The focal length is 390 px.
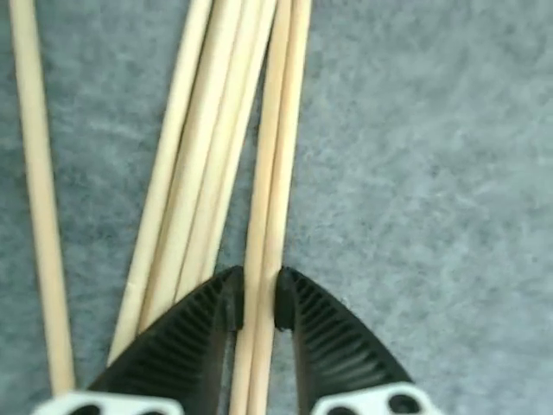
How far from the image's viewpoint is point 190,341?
3.54 inches

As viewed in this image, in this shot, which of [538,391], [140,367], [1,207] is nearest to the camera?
[140,367]

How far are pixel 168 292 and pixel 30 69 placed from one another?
0.233ft

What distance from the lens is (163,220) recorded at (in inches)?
4.38

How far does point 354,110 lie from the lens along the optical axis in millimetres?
121

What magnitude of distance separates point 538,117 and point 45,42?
153mm

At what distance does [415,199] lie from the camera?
12.4 centimetres

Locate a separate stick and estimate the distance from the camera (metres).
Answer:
(30, 173), 0.107 metres

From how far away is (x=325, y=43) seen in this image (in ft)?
0.390

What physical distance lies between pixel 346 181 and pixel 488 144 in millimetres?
49

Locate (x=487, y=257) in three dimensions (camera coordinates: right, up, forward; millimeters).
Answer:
(66, -16, 128)

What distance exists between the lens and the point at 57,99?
110 mm

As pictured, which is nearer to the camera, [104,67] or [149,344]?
[149,344]

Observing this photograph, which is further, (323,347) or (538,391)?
(538,391)

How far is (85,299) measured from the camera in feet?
0.368

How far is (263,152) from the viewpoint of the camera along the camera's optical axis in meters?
0.115

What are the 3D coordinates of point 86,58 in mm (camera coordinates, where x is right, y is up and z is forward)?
(-56, 42, 110)

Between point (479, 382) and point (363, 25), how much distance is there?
12.1cm
